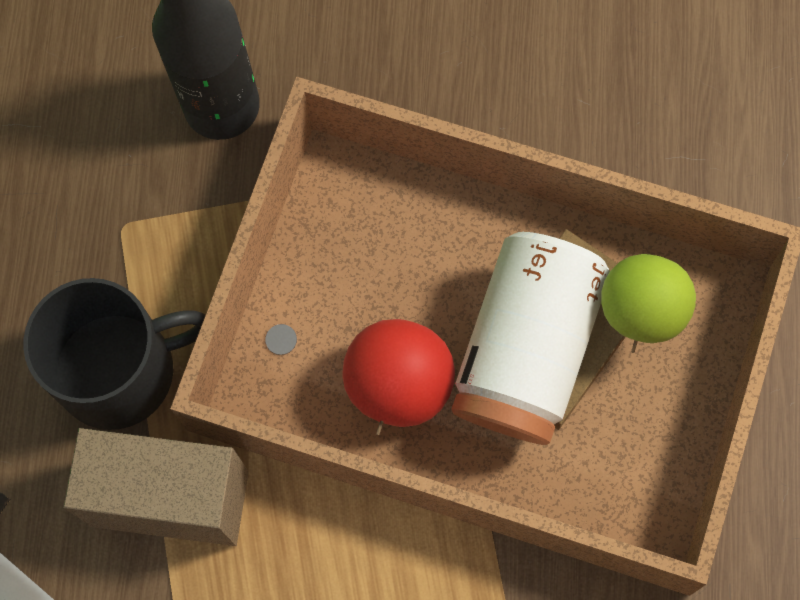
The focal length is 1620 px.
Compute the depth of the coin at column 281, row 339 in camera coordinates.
119.4cm.

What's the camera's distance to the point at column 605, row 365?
118.4cm.

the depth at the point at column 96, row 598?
115.2cm.

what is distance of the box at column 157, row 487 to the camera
107.7cm.

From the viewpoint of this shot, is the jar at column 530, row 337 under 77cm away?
No.

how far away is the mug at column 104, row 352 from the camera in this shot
119.6cm.

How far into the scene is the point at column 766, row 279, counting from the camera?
119.7cm.

